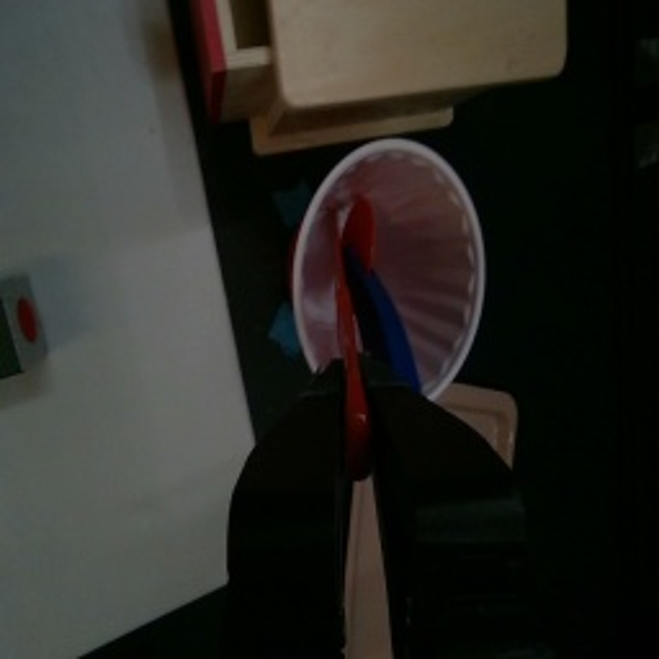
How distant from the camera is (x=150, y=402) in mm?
271

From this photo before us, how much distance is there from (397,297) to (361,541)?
0.17 m

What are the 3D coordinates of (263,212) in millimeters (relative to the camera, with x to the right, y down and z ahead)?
(-47, -61, 277)

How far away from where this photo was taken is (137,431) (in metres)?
0.27

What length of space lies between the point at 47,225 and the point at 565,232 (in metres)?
0.40

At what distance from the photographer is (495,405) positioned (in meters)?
0.35

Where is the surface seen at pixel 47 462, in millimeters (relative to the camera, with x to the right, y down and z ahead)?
(-183, 63, 256)

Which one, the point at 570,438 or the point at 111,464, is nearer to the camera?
the point at 111,464

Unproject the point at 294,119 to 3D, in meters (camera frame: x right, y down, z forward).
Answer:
(-0.019, -0.080, 0.204)

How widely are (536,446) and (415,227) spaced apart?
0.797ft

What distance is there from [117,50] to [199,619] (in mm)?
298

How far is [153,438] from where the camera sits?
27.4 cm

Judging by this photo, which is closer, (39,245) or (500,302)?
(39,245)

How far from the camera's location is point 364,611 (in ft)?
1.14

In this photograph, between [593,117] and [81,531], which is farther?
[593,117]

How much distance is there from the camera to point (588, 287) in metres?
0.38

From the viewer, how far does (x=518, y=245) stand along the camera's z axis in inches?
13.69

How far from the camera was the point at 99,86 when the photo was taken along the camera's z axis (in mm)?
238

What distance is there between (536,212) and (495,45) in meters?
0.18

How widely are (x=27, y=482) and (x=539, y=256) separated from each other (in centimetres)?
41.1

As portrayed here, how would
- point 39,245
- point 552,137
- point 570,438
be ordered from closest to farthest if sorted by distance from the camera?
1. point 39,245
2. point 552,137
3. point 570,438

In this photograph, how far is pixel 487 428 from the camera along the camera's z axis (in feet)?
1.20

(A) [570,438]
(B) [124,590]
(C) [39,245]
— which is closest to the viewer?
(C) [39,245]
